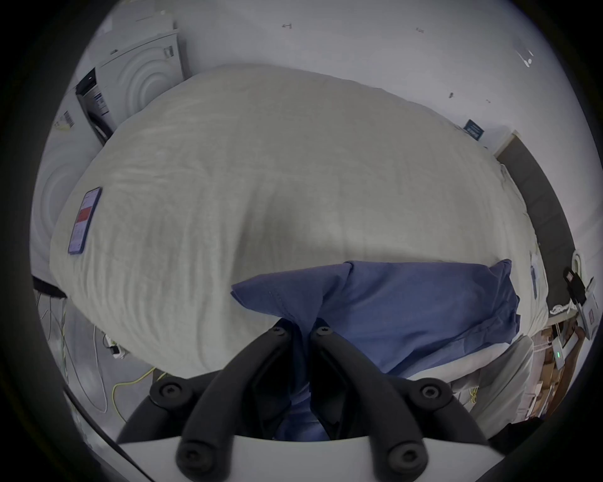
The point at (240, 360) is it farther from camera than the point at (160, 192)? no
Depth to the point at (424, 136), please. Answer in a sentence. The point at (424, 136) has a depth from the camera of 45 cm.
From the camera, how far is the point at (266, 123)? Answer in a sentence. Measured from the camera, the point at (266, 123) is 34 cm away.
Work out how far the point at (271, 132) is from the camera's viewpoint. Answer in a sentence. The z-distance from the camera to the point at (271, 132) is 33 cm.
